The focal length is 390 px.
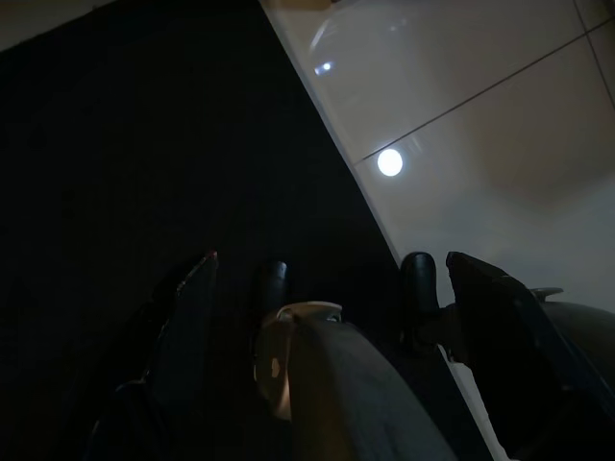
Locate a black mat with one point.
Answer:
(145,144)

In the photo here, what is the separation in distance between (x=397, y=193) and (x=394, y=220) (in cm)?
4.9

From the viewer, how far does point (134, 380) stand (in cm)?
6.4

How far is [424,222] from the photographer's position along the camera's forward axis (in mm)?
709

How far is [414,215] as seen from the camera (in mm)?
706

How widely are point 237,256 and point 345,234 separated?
193mm

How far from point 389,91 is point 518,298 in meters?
0.675

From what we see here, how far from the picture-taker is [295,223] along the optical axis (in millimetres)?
674

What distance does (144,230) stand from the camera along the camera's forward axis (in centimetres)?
63.9

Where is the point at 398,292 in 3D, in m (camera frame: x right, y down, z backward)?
(0.166, 0.112, -0.705)

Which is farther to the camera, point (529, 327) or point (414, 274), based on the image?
point (414, 274)

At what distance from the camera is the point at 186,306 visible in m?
0.085

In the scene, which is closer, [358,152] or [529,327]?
[529,327]

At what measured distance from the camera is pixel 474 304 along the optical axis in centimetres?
9.5

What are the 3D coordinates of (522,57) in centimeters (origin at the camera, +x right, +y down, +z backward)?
(40.7, -33.1, -72.1)

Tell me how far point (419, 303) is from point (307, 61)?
46.6 centimetres

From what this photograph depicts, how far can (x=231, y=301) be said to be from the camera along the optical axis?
0.661 meters

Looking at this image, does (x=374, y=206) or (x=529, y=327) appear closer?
(x=529, y=327)
